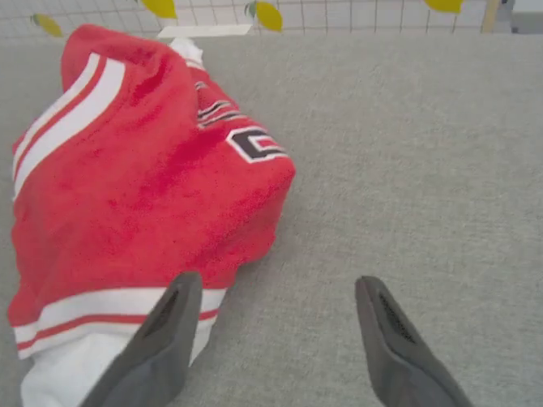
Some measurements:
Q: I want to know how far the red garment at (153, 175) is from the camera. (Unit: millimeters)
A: around 176 millimeters
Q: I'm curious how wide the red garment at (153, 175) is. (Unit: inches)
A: around 5.0 inches
